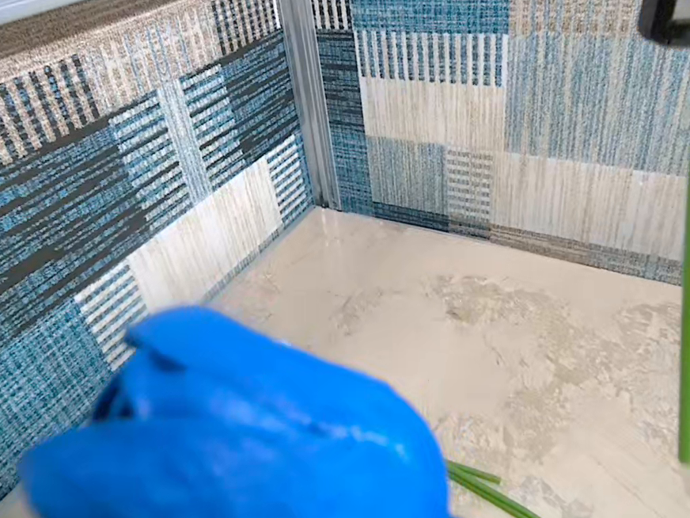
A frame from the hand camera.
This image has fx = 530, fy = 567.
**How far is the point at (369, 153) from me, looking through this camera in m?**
0.828 m

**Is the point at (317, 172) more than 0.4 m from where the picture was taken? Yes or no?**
yes

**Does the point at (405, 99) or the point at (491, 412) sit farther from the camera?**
the point at (405, 99)

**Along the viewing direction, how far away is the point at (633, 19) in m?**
0.547 m

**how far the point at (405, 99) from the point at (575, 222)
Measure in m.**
0.282 m

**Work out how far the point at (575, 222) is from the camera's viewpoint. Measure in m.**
0.709 m

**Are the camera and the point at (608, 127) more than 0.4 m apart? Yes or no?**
yes

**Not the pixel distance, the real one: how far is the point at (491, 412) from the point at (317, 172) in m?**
0.490 m

